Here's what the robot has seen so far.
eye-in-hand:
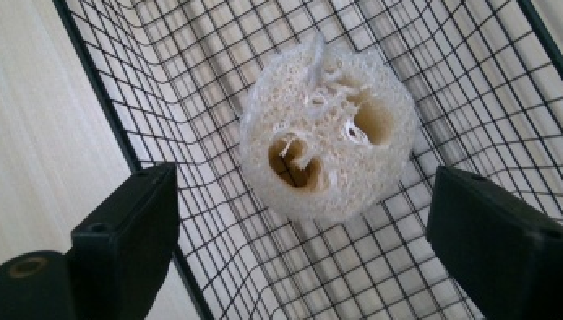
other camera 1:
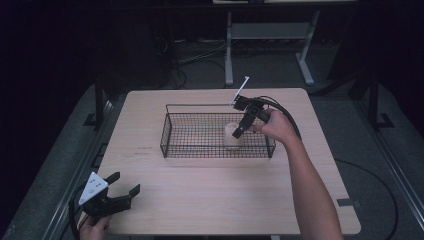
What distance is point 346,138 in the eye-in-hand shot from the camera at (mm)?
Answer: 122 millimetres
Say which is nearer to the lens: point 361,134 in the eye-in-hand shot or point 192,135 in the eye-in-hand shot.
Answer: Point 361,134 in the eye-in-hand shot
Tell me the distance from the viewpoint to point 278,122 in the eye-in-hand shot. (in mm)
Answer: 117 millimetres
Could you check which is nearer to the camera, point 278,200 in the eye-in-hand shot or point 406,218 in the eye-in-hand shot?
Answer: Point 278,200 in the eye-in-hand shot
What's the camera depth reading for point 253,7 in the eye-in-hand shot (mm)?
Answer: 204 millimetres
